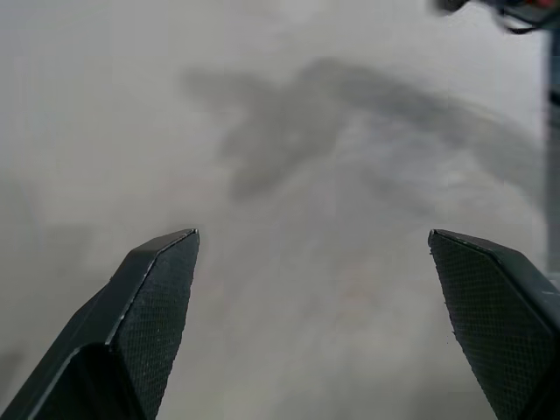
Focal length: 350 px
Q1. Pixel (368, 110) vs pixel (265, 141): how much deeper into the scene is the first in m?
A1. 0.052

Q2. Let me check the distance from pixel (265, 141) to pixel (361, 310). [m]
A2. 0.144

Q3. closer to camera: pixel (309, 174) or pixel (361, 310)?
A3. pixel (361, 310)

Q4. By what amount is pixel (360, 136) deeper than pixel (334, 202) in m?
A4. 0.044

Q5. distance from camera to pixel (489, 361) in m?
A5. 0.073

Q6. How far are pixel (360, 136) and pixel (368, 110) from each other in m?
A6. 0.039

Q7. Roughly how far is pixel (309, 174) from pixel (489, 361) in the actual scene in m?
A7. 0.202

